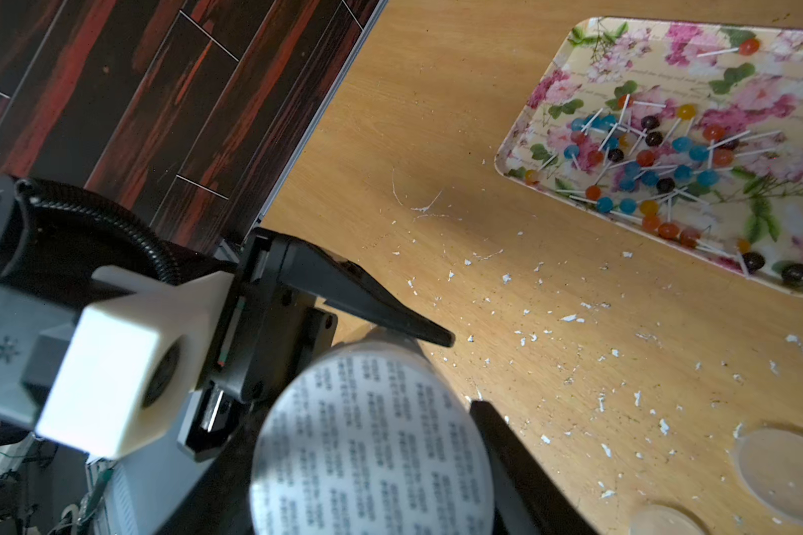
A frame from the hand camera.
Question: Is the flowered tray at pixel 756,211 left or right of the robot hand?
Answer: Right

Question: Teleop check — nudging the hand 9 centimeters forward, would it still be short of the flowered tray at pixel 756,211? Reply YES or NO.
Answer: YES

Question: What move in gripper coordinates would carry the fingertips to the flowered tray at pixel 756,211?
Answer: Right: 34.1 centimeters, down: 2.9 centimeters, forward: 20.9 centimeters

